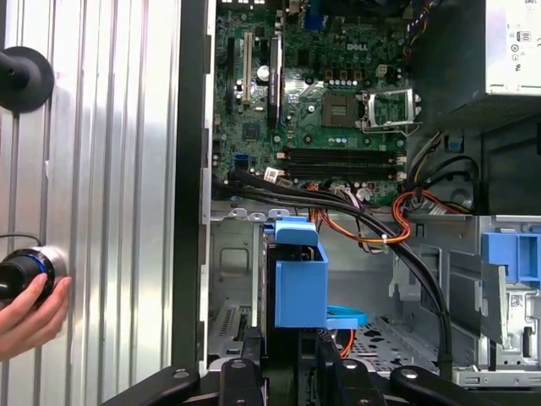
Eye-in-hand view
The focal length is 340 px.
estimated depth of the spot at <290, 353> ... 13.2 cm
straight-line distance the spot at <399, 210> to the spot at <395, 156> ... 6.8 cm
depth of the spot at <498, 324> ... 25.3 cm
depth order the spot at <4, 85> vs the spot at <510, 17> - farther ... the spot at <4, 85>
